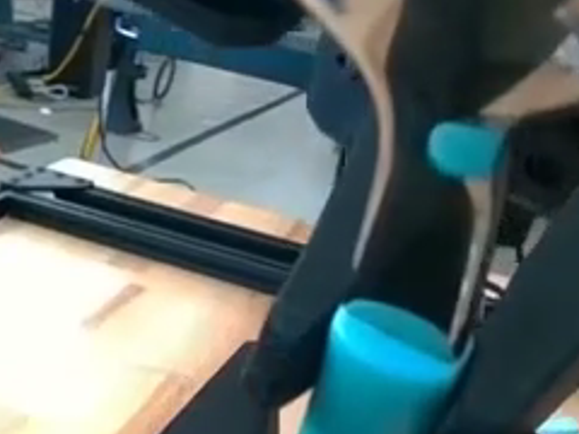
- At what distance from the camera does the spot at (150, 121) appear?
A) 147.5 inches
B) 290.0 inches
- A) 147.5 inches
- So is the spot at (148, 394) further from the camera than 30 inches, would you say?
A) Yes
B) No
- B) No
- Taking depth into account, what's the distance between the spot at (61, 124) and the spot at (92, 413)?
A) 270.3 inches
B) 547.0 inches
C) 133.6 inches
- C) 133.6 inches
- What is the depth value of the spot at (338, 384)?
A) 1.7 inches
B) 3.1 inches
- B) 3.1 inches
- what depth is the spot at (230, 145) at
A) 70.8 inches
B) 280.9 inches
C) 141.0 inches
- C) 141.0 inches
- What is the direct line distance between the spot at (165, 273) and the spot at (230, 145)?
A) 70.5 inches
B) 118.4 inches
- B) 118.4 inches
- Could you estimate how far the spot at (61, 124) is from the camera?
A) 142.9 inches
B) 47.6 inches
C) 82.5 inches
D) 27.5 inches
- A) 142.9 inches
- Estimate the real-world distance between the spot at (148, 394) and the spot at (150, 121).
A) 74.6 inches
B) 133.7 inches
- B) 133.7 inches
